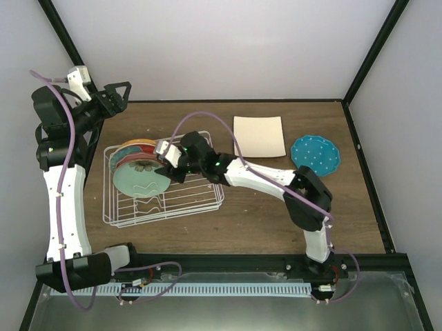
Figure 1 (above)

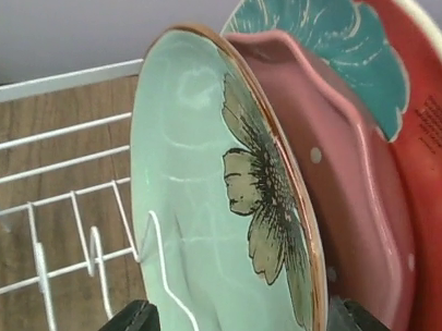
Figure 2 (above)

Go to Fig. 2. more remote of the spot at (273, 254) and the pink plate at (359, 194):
the spot at (273, 254)
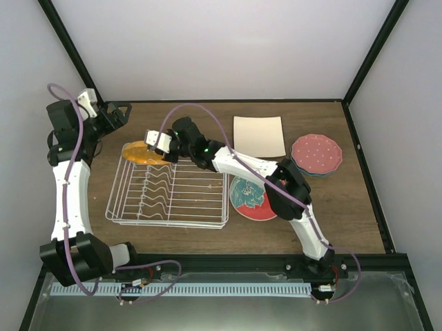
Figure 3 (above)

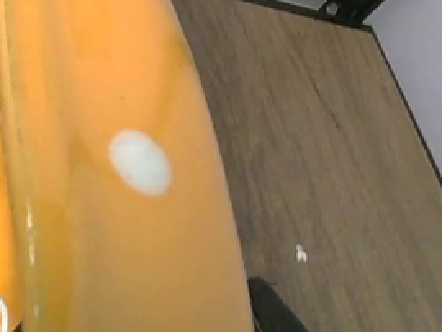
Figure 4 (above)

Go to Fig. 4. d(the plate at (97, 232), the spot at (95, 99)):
1.6 cm
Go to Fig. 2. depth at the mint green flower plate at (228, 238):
19.2 cm
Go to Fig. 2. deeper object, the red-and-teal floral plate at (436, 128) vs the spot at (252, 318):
the spot at (252, 318)
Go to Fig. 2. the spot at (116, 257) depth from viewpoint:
31.3 cm
